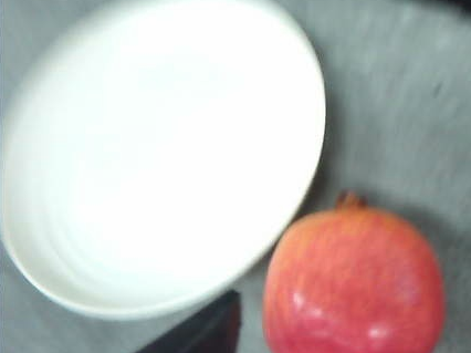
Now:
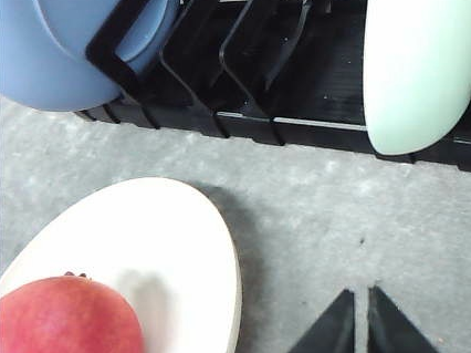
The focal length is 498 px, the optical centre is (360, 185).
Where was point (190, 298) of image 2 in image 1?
[258, 120]
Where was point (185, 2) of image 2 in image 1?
out of view
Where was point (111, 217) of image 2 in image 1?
[165, 29]
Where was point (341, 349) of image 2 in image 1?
on the gripper
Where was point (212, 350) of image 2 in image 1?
[290, 167]
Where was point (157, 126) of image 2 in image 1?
out of view
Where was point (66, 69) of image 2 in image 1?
out of view
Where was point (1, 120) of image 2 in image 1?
out of view
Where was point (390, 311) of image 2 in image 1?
on the gripper
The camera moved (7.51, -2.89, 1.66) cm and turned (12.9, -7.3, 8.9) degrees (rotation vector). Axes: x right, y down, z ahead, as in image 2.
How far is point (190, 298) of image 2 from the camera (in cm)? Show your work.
Same point in image 1: (258, 120)
Lens distortion: small
With the camera's turn undone = (258, 120) rotated by (-12.9, 7.3, -8.9) degrees = (323, 244)
Shift in x = 323 − 190 = 133 px
Pixels from centre = 323 − 360 = -37 px
Depth = (focal length × move right − pixels from centre × move ahead) / shift = (498 × 7.51 − (-37) × 1.66) / 133 = (3739.98 − (-61.42)) / 133 = 3801.4 / 133 = 28.6 cm
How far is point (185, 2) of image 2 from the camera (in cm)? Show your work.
Same point in image 1: out of view, so can't triangulate
Estimated depth ≈ 39.4 cm
